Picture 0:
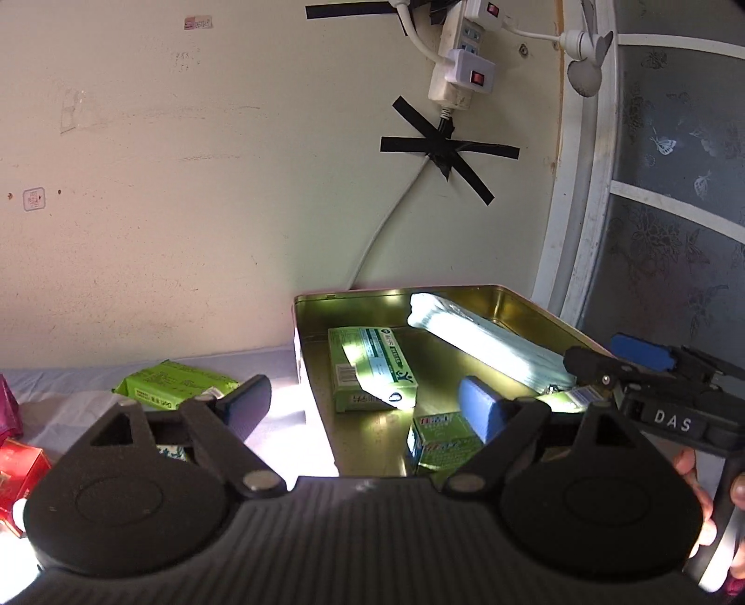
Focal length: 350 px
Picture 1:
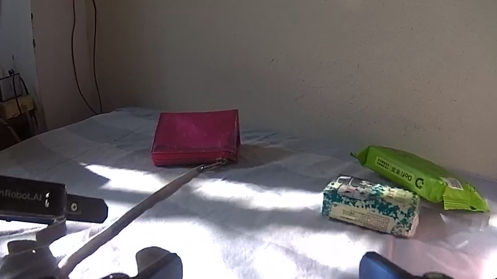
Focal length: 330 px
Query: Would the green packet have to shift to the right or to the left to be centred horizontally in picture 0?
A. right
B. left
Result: A
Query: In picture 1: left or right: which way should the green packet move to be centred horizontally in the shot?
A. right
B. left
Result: B
